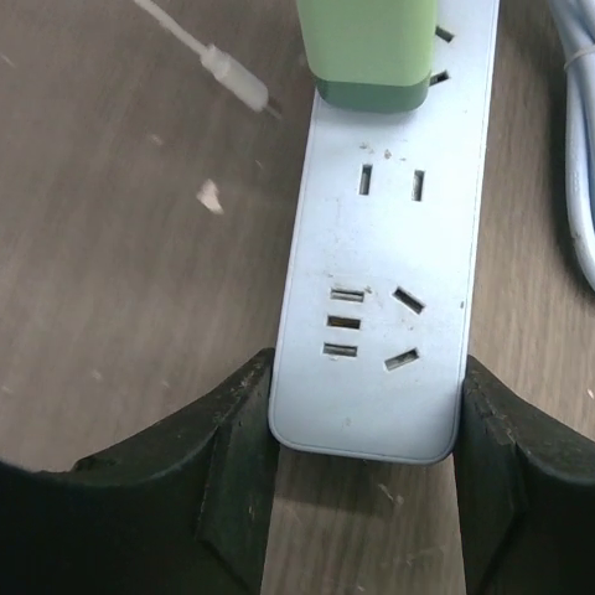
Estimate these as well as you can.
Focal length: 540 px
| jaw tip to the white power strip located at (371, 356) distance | 27 mm |
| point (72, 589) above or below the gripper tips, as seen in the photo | below |
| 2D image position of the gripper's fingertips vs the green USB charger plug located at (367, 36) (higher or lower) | lower |
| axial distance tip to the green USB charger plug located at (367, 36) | 25 mm |
